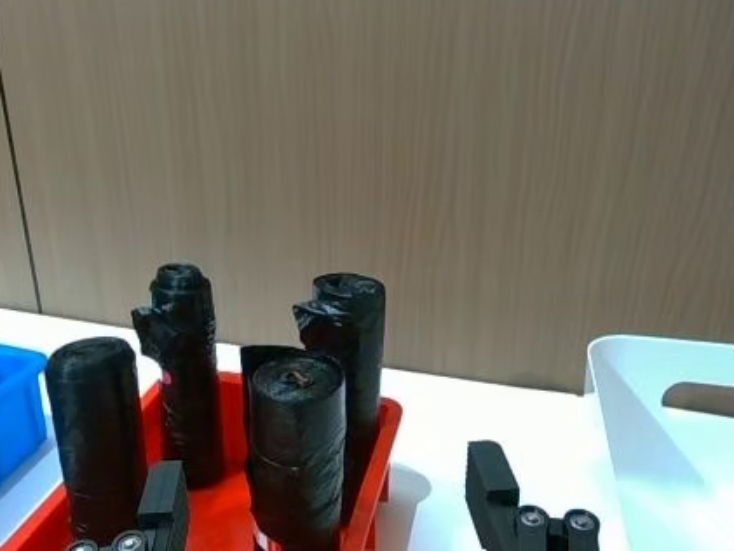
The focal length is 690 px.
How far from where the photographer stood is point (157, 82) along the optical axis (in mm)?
606

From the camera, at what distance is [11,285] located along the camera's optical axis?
0.732 m

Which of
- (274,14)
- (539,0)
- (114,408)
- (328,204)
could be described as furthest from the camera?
(328,204)

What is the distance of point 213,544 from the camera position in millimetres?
438

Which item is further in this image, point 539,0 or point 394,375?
point 394,375

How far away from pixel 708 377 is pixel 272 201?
371 mm

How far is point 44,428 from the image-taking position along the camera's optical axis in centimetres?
52.7

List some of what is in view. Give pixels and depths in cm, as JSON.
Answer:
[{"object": "white box", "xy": [733, 450], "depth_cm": 48.4}]

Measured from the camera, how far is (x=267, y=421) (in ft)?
1.033

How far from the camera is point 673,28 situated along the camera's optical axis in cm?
49.8

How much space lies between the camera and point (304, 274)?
645 millimetres

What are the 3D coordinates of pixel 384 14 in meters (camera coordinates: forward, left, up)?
(0.540, -0.013, 0.207)

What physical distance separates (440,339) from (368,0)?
29.9cm

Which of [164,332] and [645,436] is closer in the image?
[164,332]

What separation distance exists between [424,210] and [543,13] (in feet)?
0.588

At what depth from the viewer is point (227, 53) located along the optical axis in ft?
1.910

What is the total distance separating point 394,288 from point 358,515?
280mm

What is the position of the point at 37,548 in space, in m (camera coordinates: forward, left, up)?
(0.352, 0.174, -0.145)
